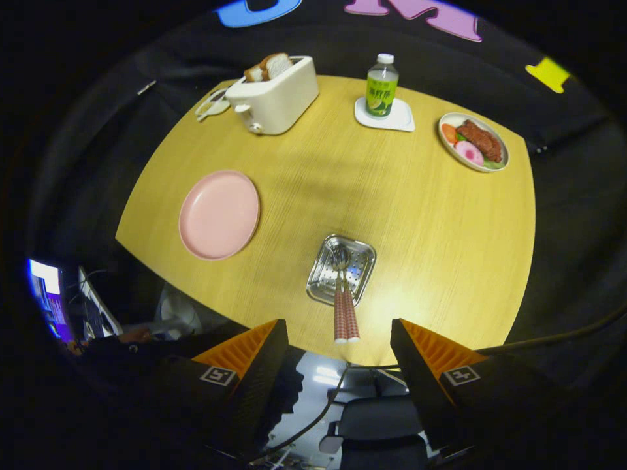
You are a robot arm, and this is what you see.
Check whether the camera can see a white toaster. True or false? True.
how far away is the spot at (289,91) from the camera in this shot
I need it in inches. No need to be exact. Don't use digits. Fourteen inches.
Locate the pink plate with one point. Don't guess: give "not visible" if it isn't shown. (219,213)
